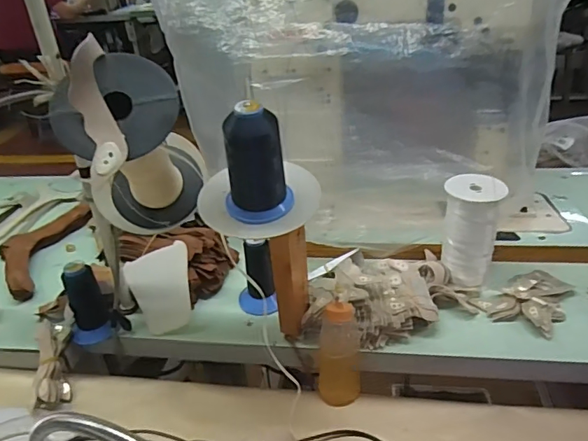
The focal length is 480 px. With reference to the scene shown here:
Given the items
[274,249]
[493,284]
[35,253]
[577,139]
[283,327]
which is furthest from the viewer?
[577,139]

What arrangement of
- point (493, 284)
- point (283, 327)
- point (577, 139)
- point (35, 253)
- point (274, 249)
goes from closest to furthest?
point (274, 249) < point (283, 327) < point (493, 284) < point (35, 253) < point (577, 139)

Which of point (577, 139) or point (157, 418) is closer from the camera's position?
point (157, 418)

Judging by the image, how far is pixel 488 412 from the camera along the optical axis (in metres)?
0.581

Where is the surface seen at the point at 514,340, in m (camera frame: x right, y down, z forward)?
(0.282, 0.153, 0.610)

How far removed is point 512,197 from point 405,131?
0.834 feet

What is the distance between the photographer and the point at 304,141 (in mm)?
755

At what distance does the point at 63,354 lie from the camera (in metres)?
0.644

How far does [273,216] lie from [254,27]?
34.0 cm

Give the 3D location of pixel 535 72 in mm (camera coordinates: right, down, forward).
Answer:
(362, -221, 715)

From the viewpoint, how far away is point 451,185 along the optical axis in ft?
2.169

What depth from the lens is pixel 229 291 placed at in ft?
2.406

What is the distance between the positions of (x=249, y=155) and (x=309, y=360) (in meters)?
0.320

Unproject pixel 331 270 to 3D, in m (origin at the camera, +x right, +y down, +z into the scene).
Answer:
(0.054, 0.072, 0.690)

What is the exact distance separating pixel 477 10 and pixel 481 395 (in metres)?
1.009

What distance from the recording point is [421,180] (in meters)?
0.740

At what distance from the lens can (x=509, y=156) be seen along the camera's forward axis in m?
0.784

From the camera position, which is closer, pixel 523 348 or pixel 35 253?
pixel 523 348

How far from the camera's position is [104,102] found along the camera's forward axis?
0.380 meters

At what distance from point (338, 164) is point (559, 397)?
951mm

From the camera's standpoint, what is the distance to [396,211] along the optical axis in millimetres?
847

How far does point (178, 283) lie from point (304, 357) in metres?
0.205

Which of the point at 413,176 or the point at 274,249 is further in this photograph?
the point at 413,176
